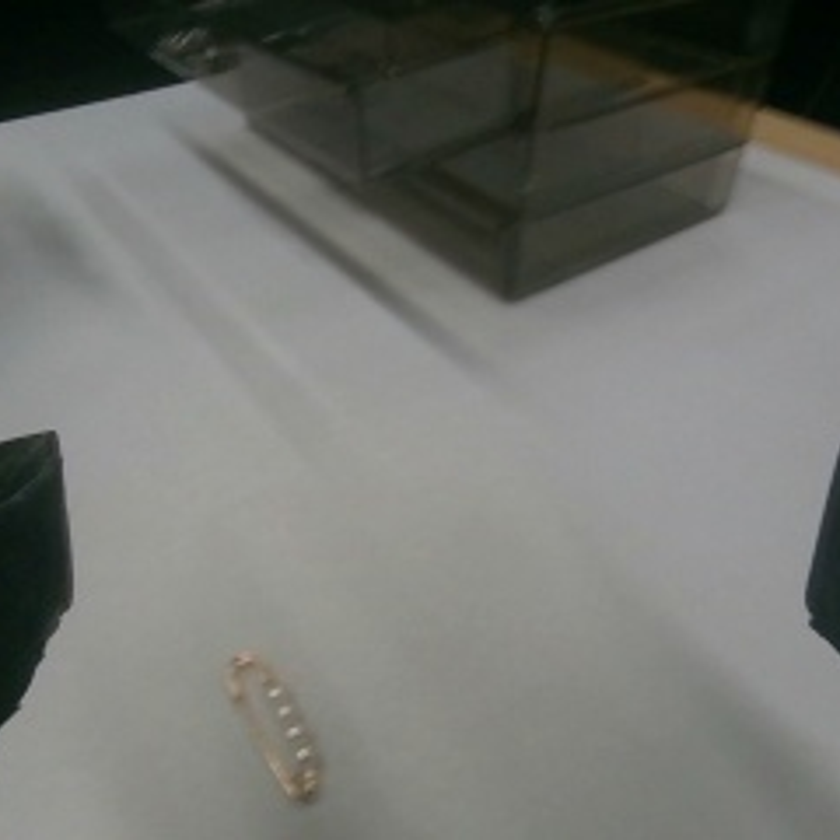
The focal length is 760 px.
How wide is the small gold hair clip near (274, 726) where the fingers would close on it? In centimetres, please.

1.3 cm

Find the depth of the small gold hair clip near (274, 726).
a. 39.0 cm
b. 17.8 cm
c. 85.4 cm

b. 17.8 cm

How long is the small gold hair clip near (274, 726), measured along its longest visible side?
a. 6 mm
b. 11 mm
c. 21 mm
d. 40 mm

d. 40 mm

